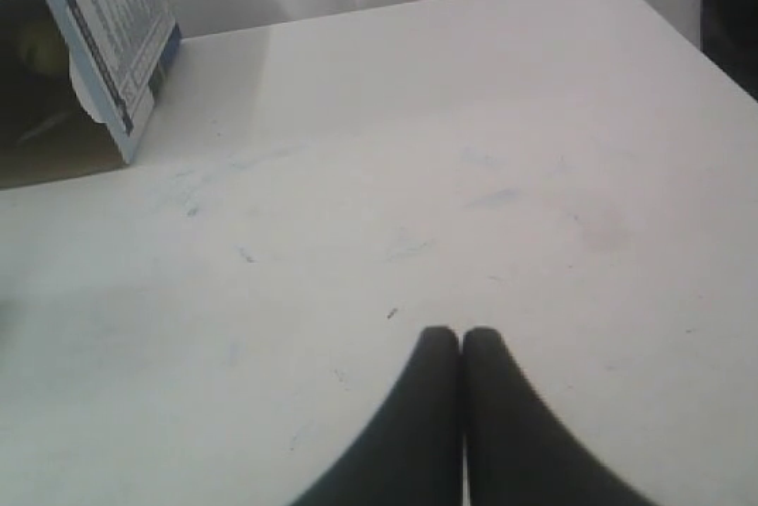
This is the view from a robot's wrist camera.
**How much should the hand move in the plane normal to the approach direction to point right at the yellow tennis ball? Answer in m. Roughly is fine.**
Left 0.25m / up 0.00m

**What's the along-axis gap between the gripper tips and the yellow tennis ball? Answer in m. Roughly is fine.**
~0.35m

